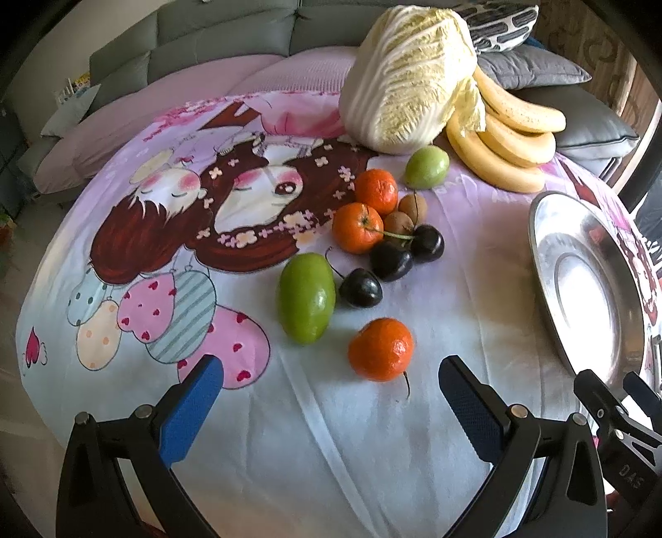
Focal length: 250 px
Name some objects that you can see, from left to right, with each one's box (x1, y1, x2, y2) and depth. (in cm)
1. green oval fruit: [277, 253, 336, 344]; 14.0 cm
2. dark cherry: [339, 268, 383, 308]; 15.5 cm
3. dark cherry: [369, 241, 413, 282]; 16.7 cm
4. green oval fruit: [404, 146, 450, 190]; 19.9 cm
5. dark cherry: [410, 224, 445, 262]; 17.1 cm
6. yellow banana: [446, 113, 545, 193]; 21.2 cm

